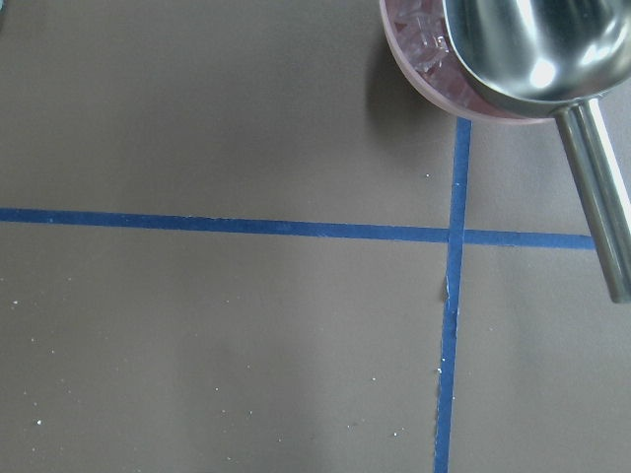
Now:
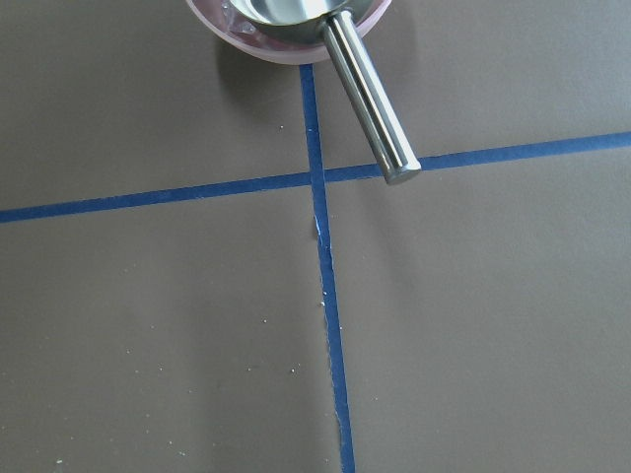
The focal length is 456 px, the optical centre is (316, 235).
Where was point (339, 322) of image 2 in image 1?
[453, 392]
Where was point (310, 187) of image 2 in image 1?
[446, 245]
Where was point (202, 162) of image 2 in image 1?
[332, 197]
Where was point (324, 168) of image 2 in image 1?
[466, 227]
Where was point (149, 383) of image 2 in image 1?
[235, 425]
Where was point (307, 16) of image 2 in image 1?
[536, 87]
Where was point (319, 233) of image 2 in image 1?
[448, 295]
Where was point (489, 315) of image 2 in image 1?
[608, 407]
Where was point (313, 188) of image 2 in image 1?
[449, 247]
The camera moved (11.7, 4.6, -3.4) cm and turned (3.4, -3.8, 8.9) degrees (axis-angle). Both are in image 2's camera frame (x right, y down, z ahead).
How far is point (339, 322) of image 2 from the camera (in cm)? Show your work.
Same point in image 1: (453, 392)
Lens distortion: small
Without the rotation = (453, 392) rotated by (-3.4, 3.8, -8.9) degrees = (516, 400)
Parallax in x = 516 - 339 = 177 px
Pixels from centre = 516 - 316 = 200 px
Depth = (focal length × move right - pixels from centre × move ahead) / parallax = (456 × 11.7 - 200 × (-3.4)) / 177 = (5335.2 - (-680)) / 177 = 6015.2 / 177 = 34.0 cm
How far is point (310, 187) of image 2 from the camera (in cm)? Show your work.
Same point in image 1: (446, 245)
Lens distortion: small
Without the rotation = (446, 245) rotated by (-3.4, 3.8, -8.9) degrees = (482, 249)
Parallax in x = 482 - 310 = 172 px
Pixels from centre = 482 - 316 = 166 px
Depth = (focal length × move right - pixels from centre × move ahead) / parallax = (456 × 11.7 - 166 × (-3.4)) / 172 = (5335.2 - (-564.4)) / 172 = 5899.6 / 172 = 34.3 cm
